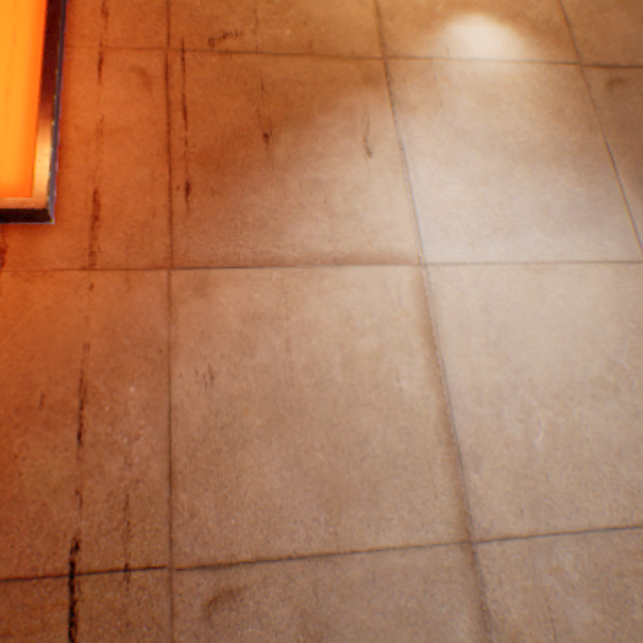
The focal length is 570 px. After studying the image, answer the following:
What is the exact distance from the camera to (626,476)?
3512 mm

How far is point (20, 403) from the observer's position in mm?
2727

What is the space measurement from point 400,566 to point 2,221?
2.73m

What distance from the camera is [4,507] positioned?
2615 mm

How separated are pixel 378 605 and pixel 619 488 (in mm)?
1487

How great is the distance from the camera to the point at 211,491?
289 cm

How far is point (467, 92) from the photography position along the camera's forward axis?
12.9ft

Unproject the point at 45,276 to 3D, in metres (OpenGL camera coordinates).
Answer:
(-1.51, 0.25, -2.89)

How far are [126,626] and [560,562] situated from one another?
7.16 feet

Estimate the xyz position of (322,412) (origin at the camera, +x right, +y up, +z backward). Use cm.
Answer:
(-2, -46, -314)

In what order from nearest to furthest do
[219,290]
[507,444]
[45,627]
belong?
[45,627]
[219,290]
[507,444]

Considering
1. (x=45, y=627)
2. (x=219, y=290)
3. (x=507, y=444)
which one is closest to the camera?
(x=45, y=627)

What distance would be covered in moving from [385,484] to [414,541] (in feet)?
0.95

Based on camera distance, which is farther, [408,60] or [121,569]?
[408,60]

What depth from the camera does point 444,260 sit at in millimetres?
3551

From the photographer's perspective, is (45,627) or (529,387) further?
(529,387)

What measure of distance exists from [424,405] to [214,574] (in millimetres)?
1388

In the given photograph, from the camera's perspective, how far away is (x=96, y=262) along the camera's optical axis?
117 inches

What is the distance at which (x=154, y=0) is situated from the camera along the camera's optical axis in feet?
11.4

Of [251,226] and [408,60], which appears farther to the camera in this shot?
[408,60]

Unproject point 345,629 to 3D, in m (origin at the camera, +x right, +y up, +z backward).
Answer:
(0.08, -1.42, -2.93)

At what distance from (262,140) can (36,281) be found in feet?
5.24

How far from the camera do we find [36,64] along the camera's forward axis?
2.95 meters
